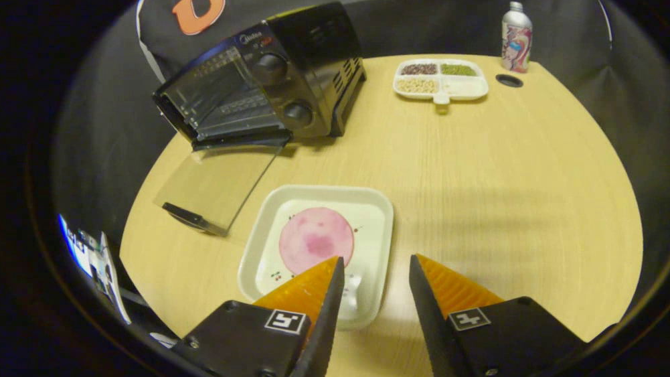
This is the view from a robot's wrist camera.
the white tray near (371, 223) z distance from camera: 198 mm
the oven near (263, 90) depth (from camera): 214 mm
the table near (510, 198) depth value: 156 mm
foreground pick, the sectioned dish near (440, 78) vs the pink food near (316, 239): The pink food
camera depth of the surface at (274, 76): 182 mm
